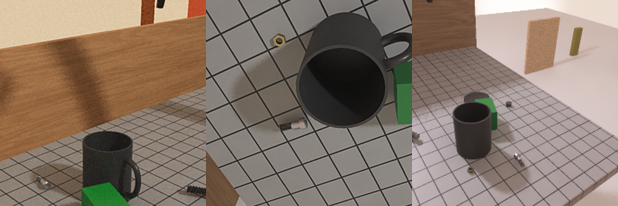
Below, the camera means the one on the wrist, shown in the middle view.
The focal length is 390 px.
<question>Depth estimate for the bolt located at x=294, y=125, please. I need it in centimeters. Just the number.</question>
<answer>50.5</answer>
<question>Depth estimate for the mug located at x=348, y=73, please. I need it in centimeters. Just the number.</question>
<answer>47.0</answer>
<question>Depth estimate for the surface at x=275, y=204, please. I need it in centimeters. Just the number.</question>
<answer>59.0</answer>
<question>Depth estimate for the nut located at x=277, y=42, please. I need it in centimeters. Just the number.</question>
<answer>46.4</answer>
